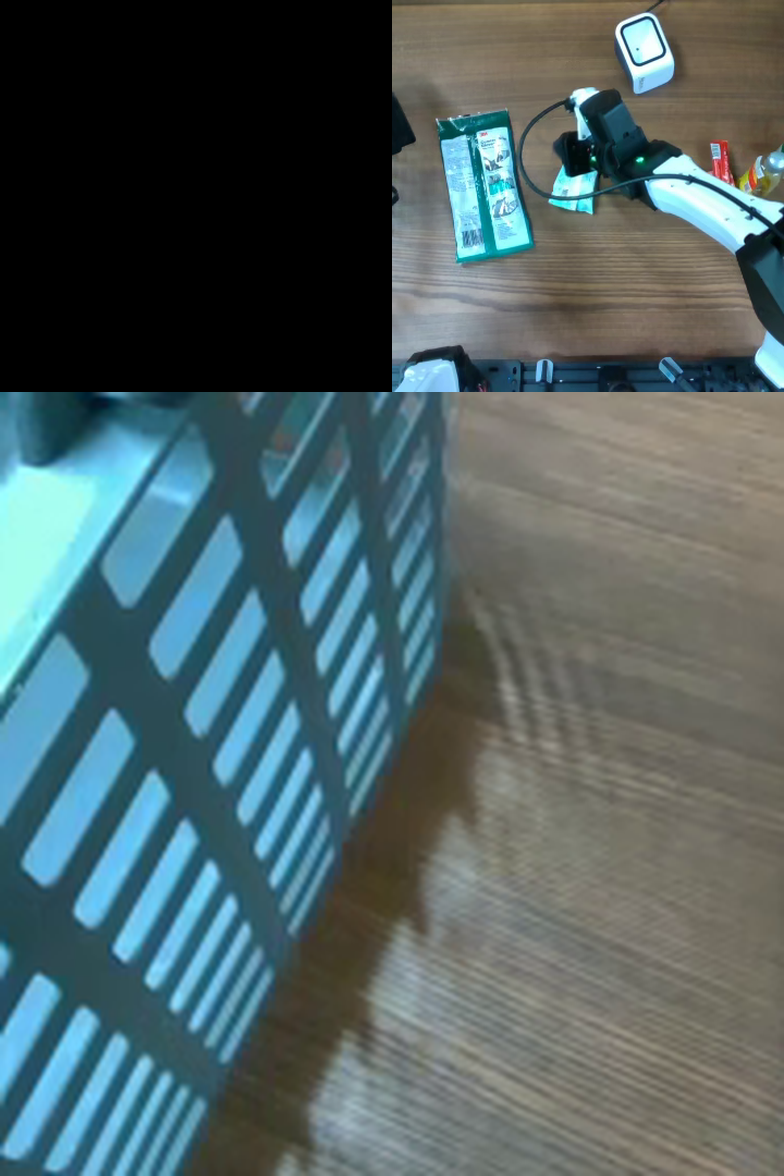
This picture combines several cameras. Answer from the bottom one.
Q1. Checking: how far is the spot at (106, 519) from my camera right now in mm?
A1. ~154 mm

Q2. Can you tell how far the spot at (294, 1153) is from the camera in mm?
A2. ~391 mm

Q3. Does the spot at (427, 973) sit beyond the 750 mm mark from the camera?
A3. nope

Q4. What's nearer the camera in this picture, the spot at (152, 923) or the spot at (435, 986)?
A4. the spot at (152, 923)

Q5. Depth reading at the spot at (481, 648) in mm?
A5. ~446 mm

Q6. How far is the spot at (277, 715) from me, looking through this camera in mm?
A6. ~280 mm

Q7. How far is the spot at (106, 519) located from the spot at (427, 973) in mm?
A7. ~269 mm

